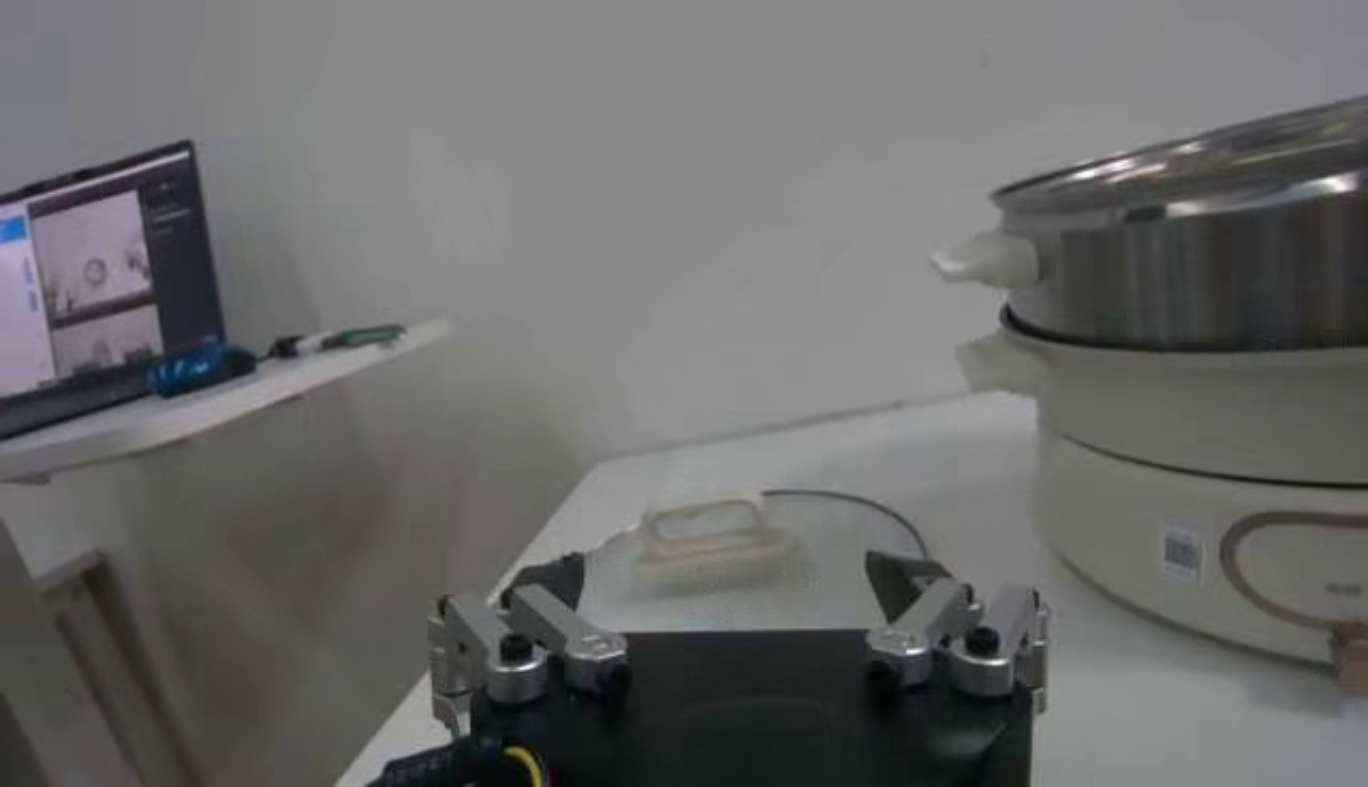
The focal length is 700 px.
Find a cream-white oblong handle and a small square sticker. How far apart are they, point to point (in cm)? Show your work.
Cream-white oblong handle: pixel (995, 261), depth ≈ 36.1 cm
Small square sticker: pixel (1180, 550), depth ≈ 32.1 cm
Difference in the image plane ≈ 15.7 cm
Depth difference = 36.1 - 32.1 = 4.0 cm
Straight-line distance = sqrt(difference in the image plane^2 + depth difference^2) = sqrt(15.7^2 + 4.0^2) = 16.2 cm
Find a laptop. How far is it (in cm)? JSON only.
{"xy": [107, 261], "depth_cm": 76.5}
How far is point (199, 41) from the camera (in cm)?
78.9
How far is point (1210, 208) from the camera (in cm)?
26.6
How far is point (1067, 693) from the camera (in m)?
0.33
